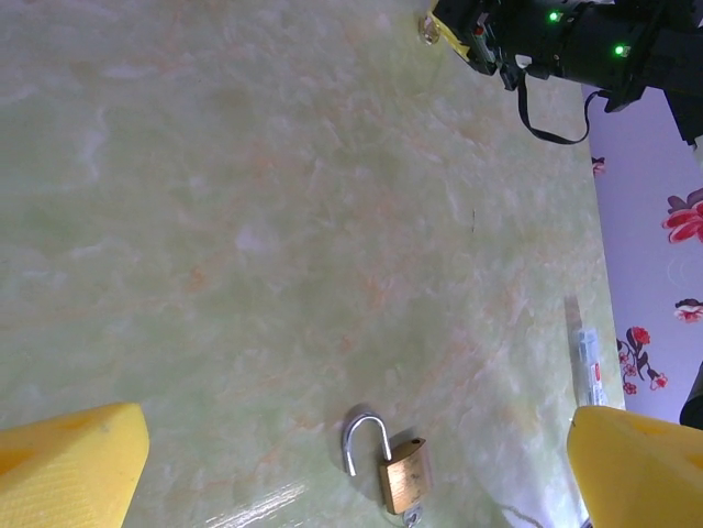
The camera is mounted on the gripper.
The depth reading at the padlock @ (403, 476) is 0.328 m.
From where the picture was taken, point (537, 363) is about 0.512 m away.
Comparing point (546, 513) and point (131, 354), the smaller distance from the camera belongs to point (131, 354).
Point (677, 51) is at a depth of 0.271 m.
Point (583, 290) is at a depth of 0.622 m.
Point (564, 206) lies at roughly 0.604 m from the camera.
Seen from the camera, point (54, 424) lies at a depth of 0.080 m.
